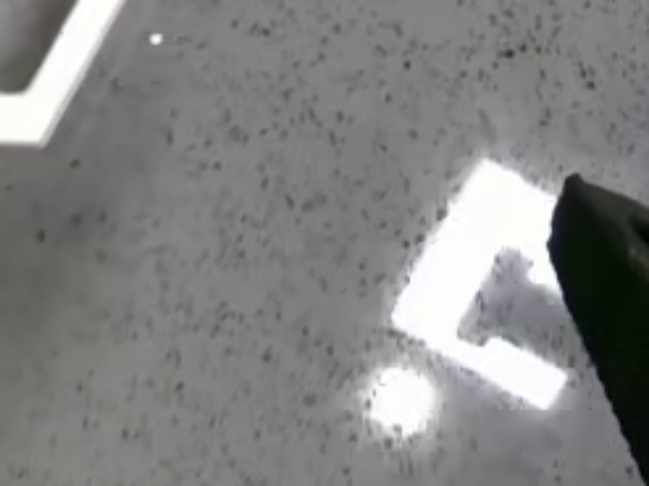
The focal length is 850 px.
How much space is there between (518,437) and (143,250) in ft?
0.50

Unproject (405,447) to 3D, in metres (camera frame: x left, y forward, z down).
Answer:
(-0.028, 0.318, 0.075)

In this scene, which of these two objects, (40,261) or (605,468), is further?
(605,468)

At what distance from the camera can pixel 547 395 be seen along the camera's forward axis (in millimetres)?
327

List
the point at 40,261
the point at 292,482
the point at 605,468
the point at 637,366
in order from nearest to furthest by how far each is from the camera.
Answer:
the point at 637,366
the point at 40,261
the point at 292,482
the point at 605,468

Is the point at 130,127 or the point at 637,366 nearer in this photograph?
the point at 637,366

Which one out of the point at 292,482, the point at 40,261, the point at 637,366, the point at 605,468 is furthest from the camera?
the point at 605,468

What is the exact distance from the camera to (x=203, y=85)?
0.30 meters

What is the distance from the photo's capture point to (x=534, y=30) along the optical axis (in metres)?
0.32

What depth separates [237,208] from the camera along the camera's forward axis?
30.3cm

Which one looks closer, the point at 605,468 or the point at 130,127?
the point at 130,127

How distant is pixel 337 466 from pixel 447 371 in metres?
0.05

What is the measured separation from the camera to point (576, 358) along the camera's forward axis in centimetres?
32.9

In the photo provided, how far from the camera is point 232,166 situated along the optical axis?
0.30 metres

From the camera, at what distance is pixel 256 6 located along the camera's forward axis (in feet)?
0.99

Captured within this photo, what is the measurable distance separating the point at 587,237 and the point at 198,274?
19.9cm

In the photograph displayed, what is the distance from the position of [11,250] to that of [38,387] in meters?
0.05

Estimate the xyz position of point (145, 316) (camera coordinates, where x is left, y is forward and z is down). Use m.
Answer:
(0.064, 0.298, 0.026)

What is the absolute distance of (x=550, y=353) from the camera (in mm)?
327

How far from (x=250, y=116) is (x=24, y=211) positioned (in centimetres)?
8.7

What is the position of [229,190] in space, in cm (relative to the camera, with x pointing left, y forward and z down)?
(3.5, 30.2, -1.9)

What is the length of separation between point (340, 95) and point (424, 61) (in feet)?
0.11

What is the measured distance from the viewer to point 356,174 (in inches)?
12.21
